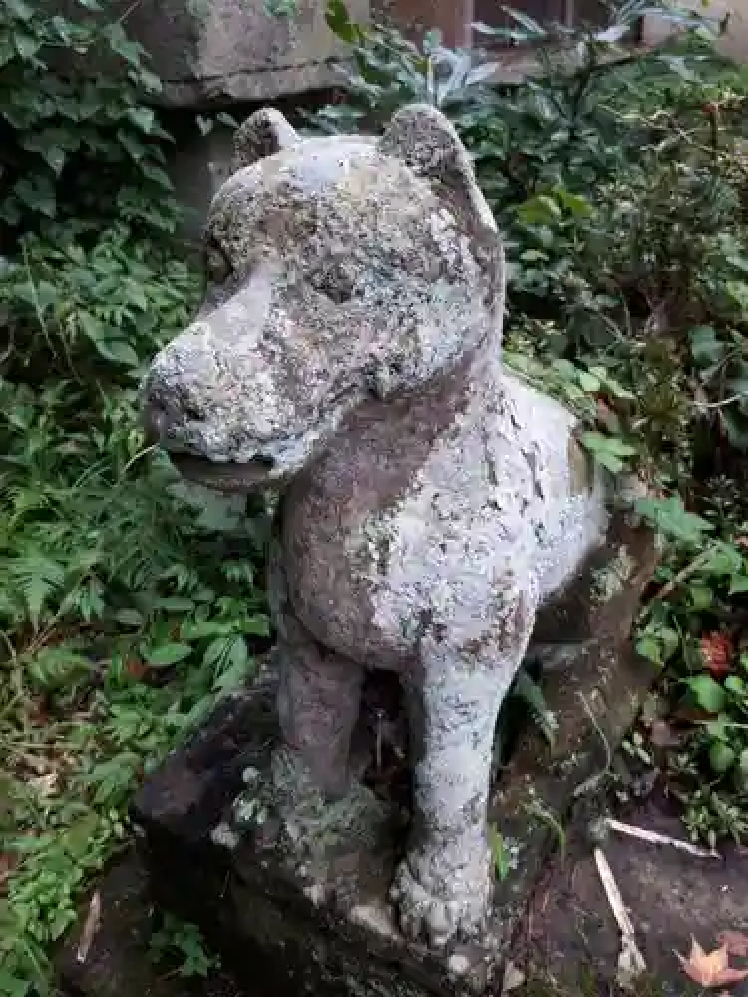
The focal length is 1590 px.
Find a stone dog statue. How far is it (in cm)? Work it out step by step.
Position in the image: (383, 459)
Edge pixels: (324, 142), (473, 932)
Size in the image = √((473 - 324)² + (932 - 142)²) = 804 px
True size ≈ 60.0 cm
Distance from the camera = focal length · true size / size in the image = 1590 · 60.0 / 804 = 118.7 cm
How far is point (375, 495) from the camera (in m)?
1.203
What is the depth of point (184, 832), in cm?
148.5
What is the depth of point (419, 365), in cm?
110.3
